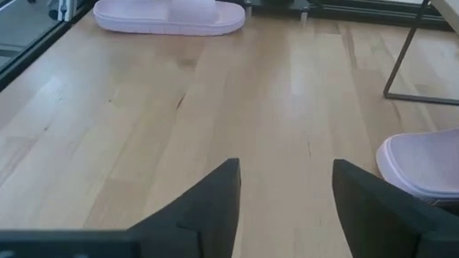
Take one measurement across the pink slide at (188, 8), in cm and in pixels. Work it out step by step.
Actual size ≈ 25.5 cm
Edges: (95, 4), (244, 11)
Size in the image = sqrt((244 - 95)^2 + (11 - 4)^2) = 149 px
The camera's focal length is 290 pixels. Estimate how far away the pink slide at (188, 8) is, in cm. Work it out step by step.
Distance from the camera = focal length * actual size / size in the image = 290 * 25.5 / 149 = 49.6 cm
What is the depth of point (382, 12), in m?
0.575
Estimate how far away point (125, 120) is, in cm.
35.1
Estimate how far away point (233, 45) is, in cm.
48.7
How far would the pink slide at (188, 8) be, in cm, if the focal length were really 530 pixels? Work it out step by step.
Distance from the camera = focal length * actual size / size in the image = 530 * 25.5 / 149 = 90.7 cm
